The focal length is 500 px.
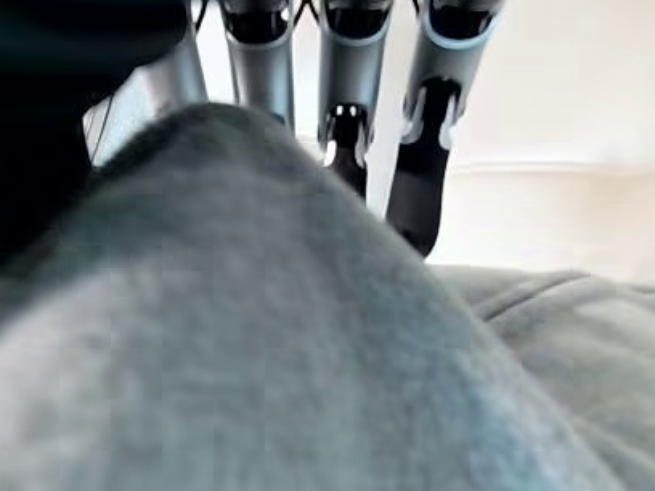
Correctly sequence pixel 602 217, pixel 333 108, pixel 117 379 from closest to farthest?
pixel 117 379, pixel 333 108, pixel 602 217

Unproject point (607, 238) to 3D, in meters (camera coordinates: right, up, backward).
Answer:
(0.196, 0.005, -0.403)

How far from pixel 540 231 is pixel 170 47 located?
42.1 centimetres

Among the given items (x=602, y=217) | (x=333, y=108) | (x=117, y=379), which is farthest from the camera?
(x=602, y=217)

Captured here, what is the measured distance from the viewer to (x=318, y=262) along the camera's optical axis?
57mm

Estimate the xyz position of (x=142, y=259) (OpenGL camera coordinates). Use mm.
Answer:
(-18, -1, -46)

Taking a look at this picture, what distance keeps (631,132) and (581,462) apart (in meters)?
0.41

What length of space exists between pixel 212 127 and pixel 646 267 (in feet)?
1.28

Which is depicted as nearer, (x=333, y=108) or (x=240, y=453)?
(x=240, y=453)

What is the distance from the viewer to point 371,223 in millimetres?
65

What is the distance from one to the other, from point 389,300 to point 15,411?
39 mm

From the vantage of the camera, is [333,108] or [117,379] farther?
[333,108]

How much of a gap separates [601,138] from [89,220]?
44.8cm

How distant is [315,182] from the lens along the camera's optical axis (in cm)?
6.3

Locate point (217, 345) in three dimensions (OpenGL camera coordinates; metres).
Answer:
(-0.010, -0.009, -0.046)

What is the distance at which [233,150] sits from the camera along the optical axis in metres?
0.06

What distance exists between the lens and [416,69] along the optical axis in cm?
12.8

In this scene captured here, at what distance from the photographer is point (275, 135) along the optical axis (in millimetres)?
65

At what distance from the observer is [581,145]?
43.6cm

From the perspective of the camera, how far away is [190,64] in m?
0.13

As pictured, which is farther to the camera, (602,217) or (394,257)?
(602,217)

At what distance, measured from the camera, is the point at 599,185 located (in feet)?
1.37

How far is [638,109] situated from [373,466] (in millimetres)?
439
